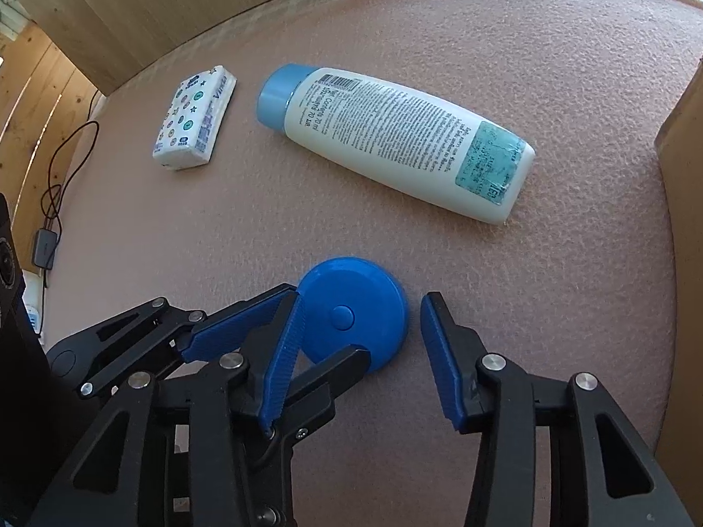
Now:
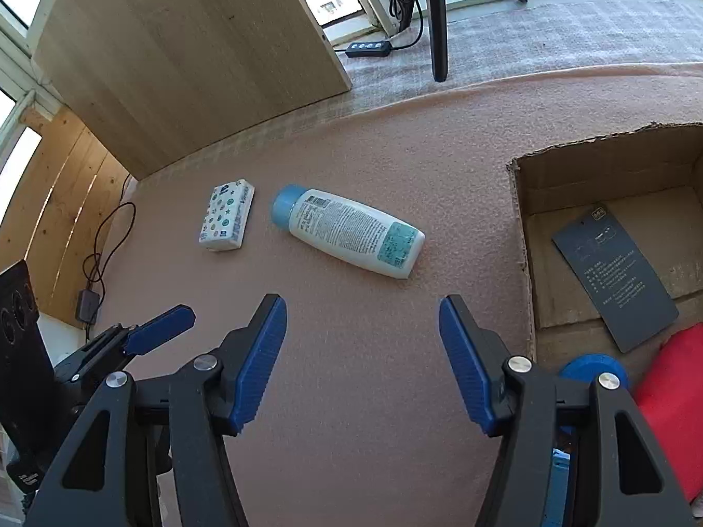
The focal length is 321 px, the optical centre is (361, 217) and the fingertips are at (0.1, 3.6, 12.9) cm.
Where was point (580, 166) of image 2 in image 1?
out of view
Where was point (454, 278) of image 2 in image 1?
[575, 231]
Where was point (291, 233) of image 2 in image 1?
[287, 135]
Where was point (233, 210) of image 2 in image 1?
[201, 107]
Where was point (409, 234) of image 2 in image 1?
[512, 145]
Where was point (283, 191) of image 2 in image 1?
[277, 73]
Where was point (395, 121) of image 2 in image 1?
out of view
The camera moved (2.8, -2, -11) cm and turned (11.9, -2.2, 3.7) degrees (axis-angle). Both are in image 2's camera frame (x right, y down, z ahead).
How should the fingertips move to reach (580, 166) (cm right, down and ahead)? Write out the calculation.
Same point in image 1: out of view, so can't triangulate
Estimated depth ≈ 15.8 cm
Right of the camera ≈ 13.1 cm
Down from the camera ≈ -3.0 cm
From the fingertips = (right, down, depth) - fingertips = (13.1, -3.0, 15.8) - (0.1, 3.6, 12.9) = (13.0, -6.6, 2.9) cm
Would the fingertips close on that exact spot? no
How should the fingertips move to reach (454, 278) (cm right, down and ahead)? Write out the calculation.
Same point in image 1: (575, 231)
Lens distortion: too large to triangulate
Estimated depth ≈ 21.3 cm
Right of the camera ≈ 6.4 cm
Down from the camera ≈ 4.2 cm
From the fingertips = (right, down, depth) - fingertips = (6.4, 4.2, 21.3) - (0.1, 3.6, 12.9) = (6.3, 0.6, 8.4) cm
Would the fingertips close on that exact spot? no
